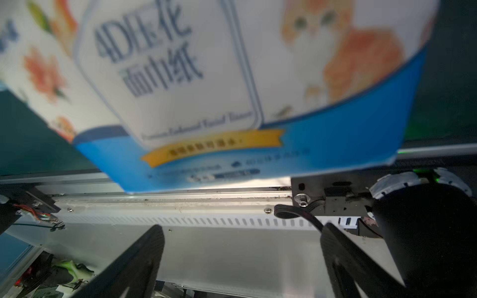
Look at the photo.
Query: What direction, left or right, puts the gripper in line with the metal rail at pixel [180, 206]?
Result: left
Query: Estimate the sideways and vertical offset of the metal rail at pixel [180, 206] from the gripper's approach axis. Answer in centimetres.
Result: 8.2 left, then 9.1 down
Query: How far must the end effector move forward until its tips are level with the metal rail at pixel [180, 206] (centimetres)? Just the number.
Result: 10.6
